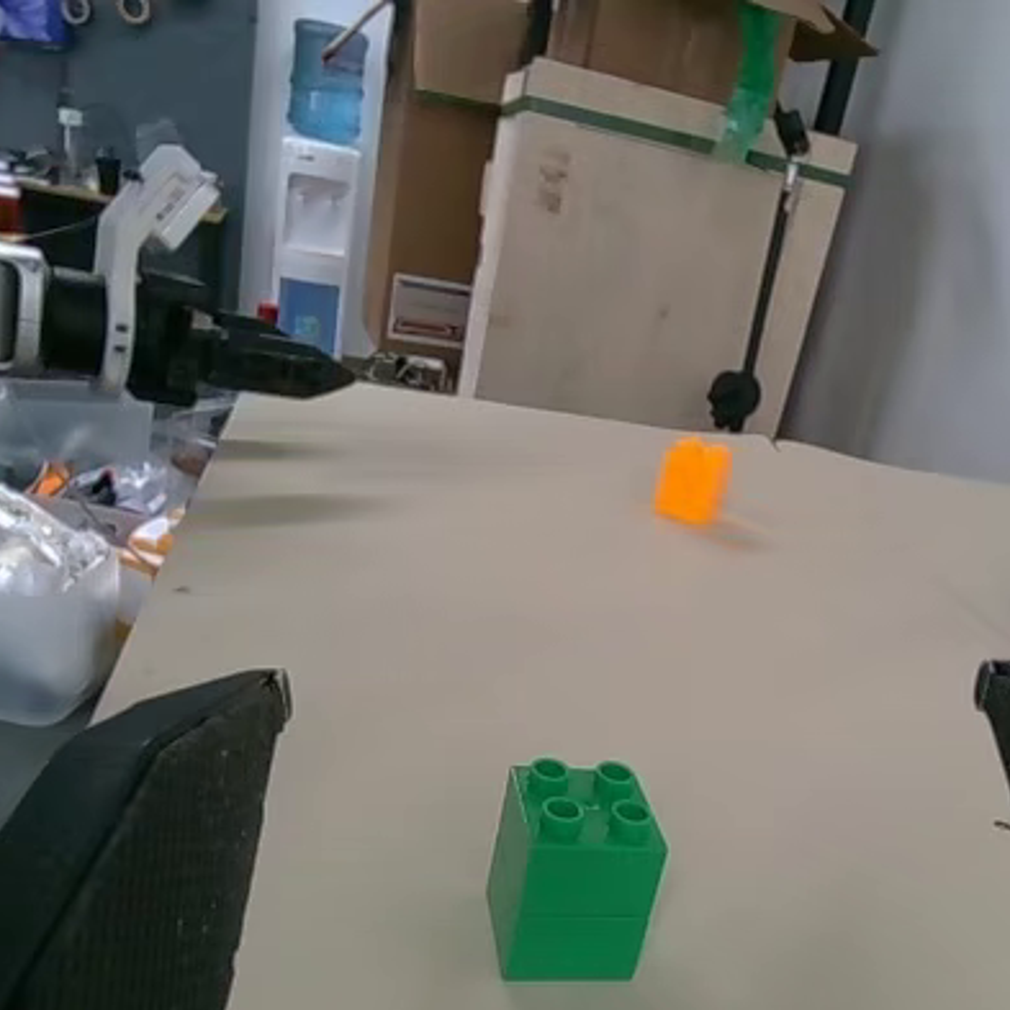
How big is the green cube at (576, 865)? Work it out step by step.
Real size: about 4.9 cm
Edges: (576, 767), (576, 980)
Size in the image = 980 - 767 = 213 px
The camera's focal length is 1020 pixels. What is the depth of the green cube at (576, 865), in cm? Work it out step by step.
Depth = focal length * real size / size in the image = 1020 * 4.9 / 213 = 23.5 cm
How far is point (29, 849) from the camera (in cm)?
6.4
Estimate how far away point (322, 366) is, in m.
0.53
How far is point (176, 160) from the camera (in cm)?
47.5
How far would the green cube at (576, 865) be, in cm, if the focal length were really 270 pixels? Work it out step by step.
Depth = focal length * real size / size in the image = 270 * 4.9 / 213 = 6.2 cm
